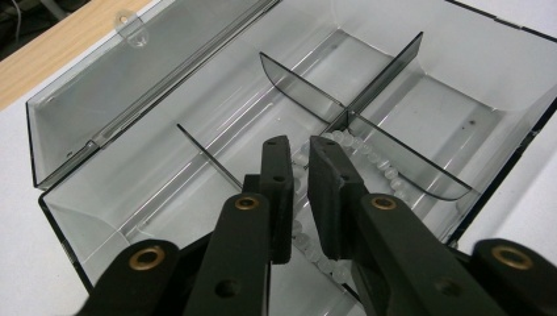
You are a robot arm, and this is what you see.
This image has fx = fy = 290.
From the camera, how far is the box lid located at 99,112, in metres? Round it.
0.18
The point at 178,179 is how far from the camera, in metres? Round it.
0.15
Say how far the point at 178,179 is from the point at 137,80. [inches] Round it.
3
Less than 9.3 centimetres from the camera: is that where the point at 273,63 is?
no
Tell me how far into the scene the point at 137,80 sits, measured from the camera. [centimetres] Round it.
19
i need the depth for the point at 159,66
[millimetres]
197
